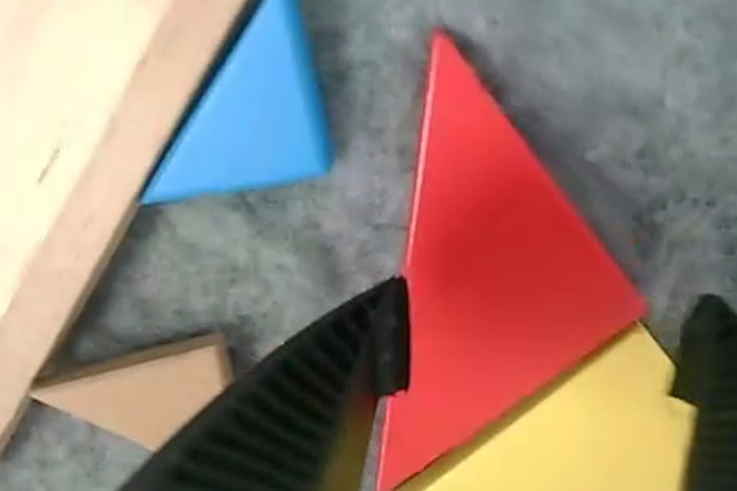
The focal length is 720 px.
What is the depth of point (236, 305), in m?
0.143
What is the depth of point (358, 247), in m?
0.142
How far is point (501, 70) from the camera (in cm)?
13.4
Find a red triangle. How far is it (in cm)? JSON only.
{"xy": [498, 239], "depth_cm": 13.4}
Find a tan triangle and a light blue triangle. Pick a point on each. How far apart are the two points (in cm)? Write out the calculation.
Tan triangle: pixel (139, 391), depth ≈ 13.6 cm
Light blue triangle: pixel (249, 112), depth ≈ 12.3 cm
Gap in the image plane ≈ 5.7 cm
Depth gap = 13.6 − 12.3 = 1.3 cm
Distance = √(gap in the image plane² + depth gap²) = √(5.7² + 1.3²) = 5.8 cm
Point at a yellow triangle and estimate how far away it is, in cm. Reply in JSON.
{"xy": [579, 461], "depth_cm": 14.9}
